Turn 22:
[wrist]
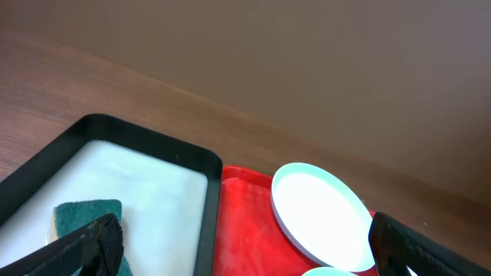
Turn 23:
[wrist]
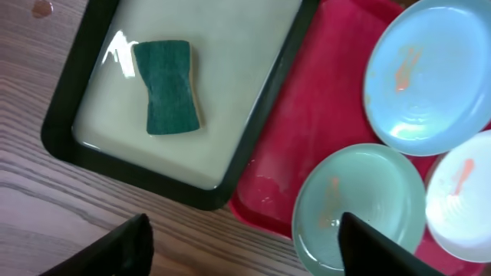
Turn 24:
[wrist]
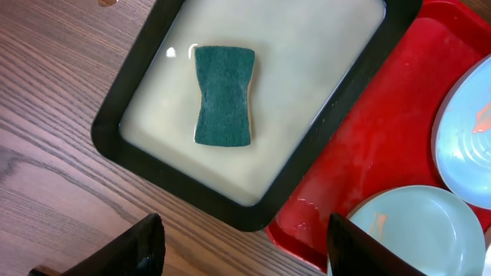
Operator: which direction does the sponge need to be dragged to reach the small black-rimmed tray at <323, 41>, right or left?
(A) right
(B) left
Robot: A
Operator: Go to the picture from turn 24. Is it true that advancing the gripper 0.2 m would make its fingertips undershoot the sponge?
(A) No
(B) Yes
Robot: A
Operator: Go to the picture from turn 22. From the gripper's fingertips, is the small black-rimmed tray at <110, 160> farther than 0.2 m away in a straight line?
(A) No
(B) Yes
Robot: B
